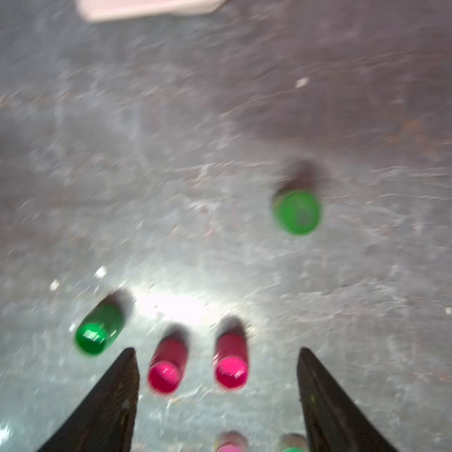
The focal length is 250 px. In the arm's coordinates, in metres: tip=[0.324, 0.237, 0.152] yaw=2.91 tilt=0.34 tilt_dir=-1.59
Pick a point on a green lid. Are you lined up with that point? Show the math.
Green lid: at (297, 211)
Spot straight below the gripper: (231, 259)
Gap right in the picture ≈ 0.050 m
Gap up in the picture ≈ 0.046 m
Picture right, in the arm's axes = (cos(yaw), sin(yaw)) = (cos(2.91), sin(2.91)) = (-0.973, 0.230)
Picture up, in the arm's axes = (-sin(yaw), cos(yaw)) = (-0.230, -0.973)
Move = gap right × picture right + gap up × picture up = 0.050 × (-0.973, 0.230) + 0.046 × (-0.230, -0.973) = (-0.059, -0.033) m
New position = tip + move = (0.324, 0.237) + (-0.059, -0.033) = (0.265, 0.204) m
Length of the move = √((-0.059)² + (-0.033)²) = 0.068 m
Lined up (within 0.02 m)? 0.068 ≥ 0.02, so no
